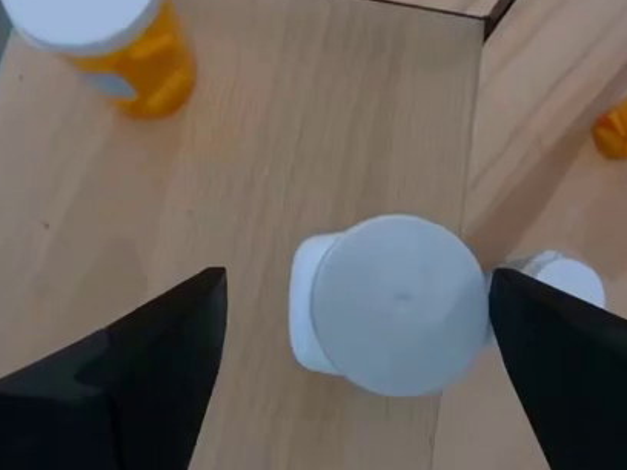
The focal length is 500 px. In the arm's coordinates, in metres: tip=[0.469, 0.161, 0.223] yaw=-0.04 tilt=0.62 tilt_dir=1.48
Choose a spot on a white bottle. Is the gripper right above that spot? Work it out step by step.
White bottle: at (394, 304)
Spot straight below the gripper: (368, 296)
Offset right in the image ~ 0.006 m
Offset up in the image ~ -0.002 m
Image right, in the arm's axes = (cos(yaw), sin(yaw)) = (cos(-0.04), sin(-0.04)) = (0.999, -0.040)
Image up, in the arm's axes = (-sin(yaw), cos(yaw)) = (0.040, 0.999)
Move = offset right * image right + offset up * image up = 0.006 * (0.999, -0.040) + (-0.002) * (0.040, 0.999) = (0.006, -0.002) m
New position = tip + move = (0.469, 0.161) + (0.006, -0.002) = (0.475, 0.159) m
Length of the move = sqrt(0.006**2 + (-0.002)**2) = 0.006 m
Lined up (within 0.02 m)? 0.006 < 0.02, so yes
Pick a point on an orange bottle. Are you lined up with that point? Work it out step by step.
Orange bottle: at (102, 19)
Spot straight below the gripper: (368, 296)
Offset right in the image ~ -0.070 m
Offset up in the image ~ 0.077 m
Image right, in the arm's axes = (cos(yaw), sin(yaw)) = (cos(-0.04), sin(-0.04)) = (0.999, -0.040)
Image up, in the arm's axes = (-sin(yaw), cos(yaw)) = (0.040, 0.999)
Move = offset right * image right + offset up * image up = -0.070 * (0.999, -0.040) + 0.077 * (0.040, 0.999) = (-0.067, 0.080) m
New position = tip + move = (0.469, 0.161) + (-0.067, 0.080) = (0.402, 0.241) m
Length of the move = sqrt((-0.067)**2 + 0.080**2) = 0.104 m
Lined up (within 0.02 m)? 0.104 >= 0.02, so no
